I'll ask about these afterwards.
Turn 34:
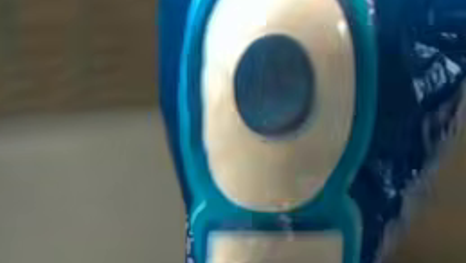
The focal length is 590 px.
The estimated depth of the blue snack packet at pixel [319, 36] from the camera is 6 centimetres.
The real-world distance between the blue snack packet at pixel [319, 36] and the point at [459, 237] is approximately 26 centimetres.
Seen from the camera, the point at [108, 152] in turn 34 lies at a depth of 41 centimetres.
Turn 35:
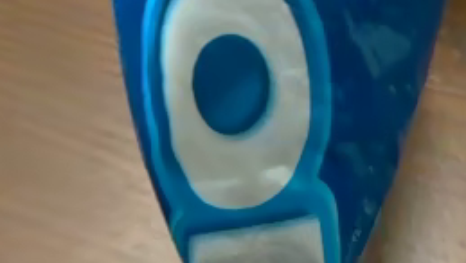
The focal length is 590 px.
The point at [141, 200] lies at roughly 16 centimetres from the camera.
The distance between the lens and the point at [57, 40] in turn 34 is 31 centimetres.
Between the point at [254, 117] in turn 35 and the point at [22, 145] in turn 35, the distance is 12 centimetres.
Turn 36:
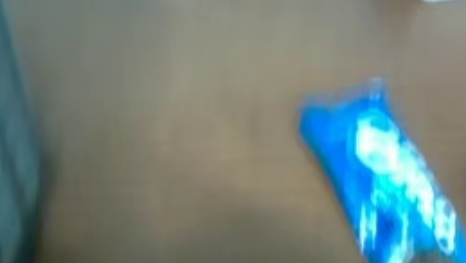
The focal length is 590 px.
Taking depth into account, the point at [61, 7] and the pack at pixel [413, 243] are 35 centimetres apart.
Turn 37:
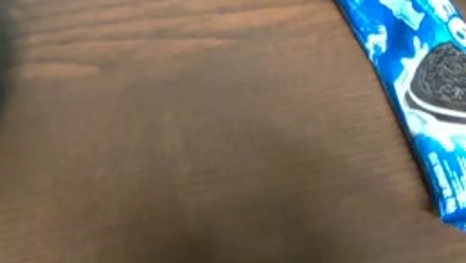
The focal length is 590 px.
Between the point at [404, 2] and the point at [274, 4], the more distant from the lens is the point at [274, 4].
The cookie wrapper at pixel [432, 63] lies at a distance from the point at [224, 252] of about 13 centimetres.
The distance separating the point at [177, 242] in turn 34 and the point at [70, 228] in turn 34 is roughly 7 centimetres.
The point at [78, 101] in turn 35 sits 16 centimetres from the camera.
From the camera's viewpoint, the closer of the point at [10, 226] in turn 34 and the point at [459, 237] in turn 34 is the point at [459, 237] in turn 34.
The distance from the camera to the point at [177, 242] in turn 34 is 40 centimetres.
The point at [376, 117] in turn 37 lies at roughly 28 centimetres from the camera.
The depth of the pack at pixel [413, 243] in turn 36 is 30 centimetres.
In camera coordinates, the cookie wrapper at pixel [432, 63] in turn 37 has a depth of 26 centimetres.
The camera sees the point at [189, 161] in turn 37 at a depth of 29 centimetres.
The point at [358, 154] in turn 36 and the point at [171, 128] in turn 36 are 13 centimetres apart.
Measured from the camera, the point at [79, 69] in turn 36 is 44 centimetres away.
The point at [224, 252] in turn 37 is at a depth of 26 centimetres.
